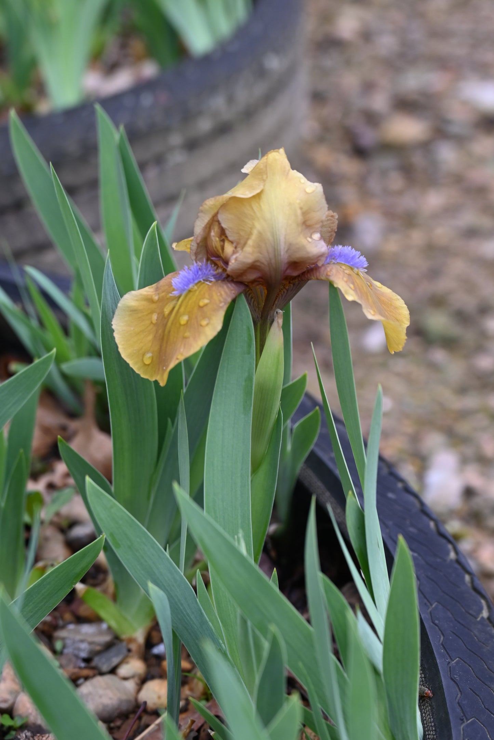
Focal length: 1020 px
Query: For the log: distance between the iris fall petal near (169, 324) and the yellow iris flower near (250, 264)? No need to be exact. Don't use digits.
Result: three centimetres
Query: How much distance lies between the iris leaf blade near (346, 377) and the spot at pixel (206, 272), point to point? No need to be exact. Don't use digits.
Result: five centimetres
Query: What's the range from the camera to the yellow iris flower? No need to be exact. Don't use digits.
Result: twenty-seven centimetres
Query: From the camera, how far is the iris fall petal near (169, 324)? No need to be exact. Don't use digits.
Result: twenty-seven centimetres
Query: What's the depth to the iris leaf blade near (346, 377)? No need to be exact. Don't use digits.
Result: twenty-eight centimetres
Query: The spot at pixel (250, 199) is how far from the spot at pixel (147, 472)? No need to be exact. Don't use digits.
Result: ten centimetres
